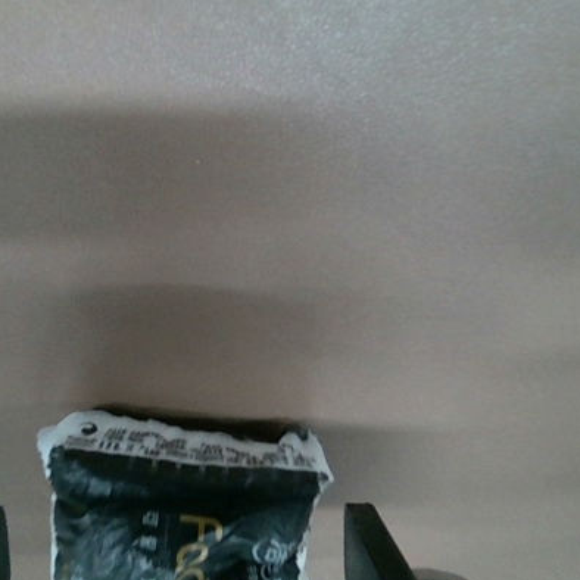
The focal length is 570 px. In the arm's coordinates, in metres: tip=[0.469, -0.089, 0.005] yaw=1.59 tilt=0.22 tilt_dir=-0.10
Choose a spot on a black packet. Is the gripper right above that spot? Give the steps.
Black packet: pixel (181, 513)
Spot straight below the gripper: (176, 515)
Offset right in the image ≈ 0.002 m
Offset up in the image ≈ 0.014 m
Image right, in the arm's axes = (cos(yaw), sin(yaw)) = (cos(1.59), sin(1.59)) = (-0.019, 1.000)
Image up, in the arm's axes = (-sin(yaw), cos(yaw)) = (-1.000, -0.019)
Move = offset right × image right + offset up × image up = 0.002 × (-0.019, 1.000) + 0.014 × (-1.000, -0.019) = (-0.014, 0.002) m
Goal = tip + move = (0.469, -0.089) + (-0.014, 0.002) = (0.455, -0.087) m
Length of the move = √((-0.014)² + 0.002²) = 0.014 m
Lined up (within 0.02 m)? 0.014 < 0.02, so yes
